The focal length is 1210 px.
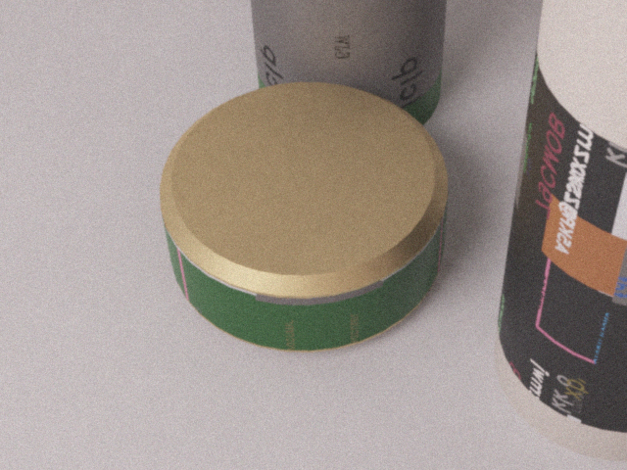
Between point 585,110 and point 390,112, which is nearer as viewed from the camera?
point 585,110

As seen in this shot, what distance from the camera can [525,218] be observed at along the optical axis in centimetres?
29.0

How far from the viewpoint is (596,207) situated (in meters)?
0.26

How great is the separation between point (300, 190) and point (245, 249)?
0.086 ft

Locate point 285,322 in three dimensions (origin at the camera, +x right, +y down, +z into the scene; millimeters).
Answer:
(-8, 25, 339)

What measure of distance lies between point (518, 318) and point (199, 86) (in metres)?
0.17

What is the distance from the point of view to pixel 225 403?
0.34 meters

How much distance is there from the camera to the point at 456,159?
0.40 metres

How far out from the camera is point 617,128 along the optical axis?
0.793ft

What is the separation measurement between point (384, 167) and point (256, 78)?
0.312ft

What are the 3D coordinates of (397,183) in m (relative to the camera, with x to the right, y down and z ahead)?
(0.024, -0.015, 0.350)

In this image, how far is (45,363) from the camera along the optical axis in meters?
0.36

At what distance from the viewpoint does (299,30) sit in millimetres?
371

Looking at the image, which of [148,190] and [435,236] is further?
[148,190]

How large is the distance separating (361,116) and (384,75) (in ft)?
0.07

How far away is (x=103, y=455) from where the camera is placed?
33.5 centimetres

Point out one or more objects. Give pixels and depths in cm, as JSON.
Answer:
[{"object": "can", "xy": [305, 215], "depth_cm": 34.3}]

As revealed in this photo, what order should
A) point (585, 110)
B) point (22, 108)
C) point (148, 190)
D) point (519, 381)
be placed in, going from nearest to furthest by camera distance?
point (585, 110) → point (519, 381) → point (148, 190) → point (22, 108)
